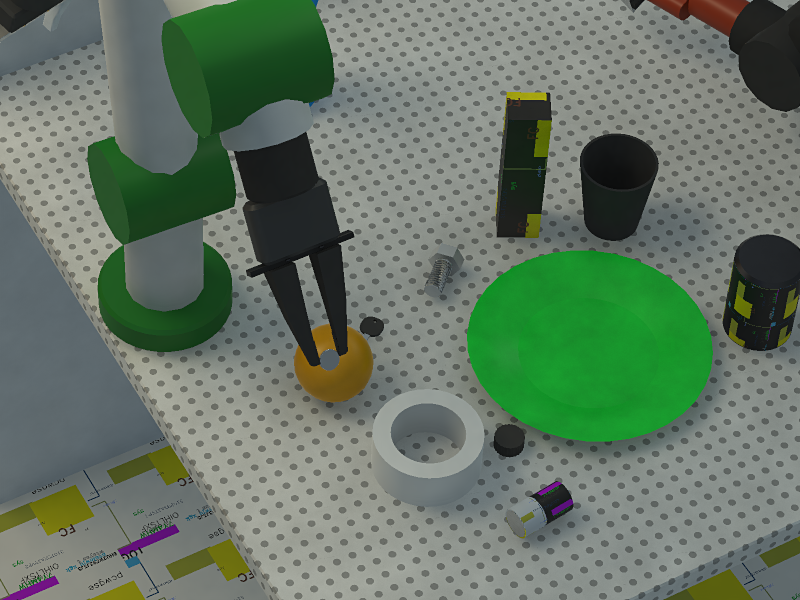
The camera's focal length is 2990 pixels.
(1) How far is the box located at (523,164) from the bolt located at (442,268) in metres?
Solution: 0.14
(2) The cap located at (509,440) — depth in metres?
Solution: 3.04
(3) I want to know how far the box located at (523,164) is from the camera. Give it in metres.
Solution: 3.15
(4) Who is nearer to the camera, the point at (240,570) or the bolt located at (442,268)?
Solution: bolt located at (442,268)
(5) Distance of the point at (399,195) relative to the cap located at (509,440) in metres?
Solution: 0.36
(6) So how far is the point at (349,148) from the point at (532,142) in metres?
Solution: 0.27
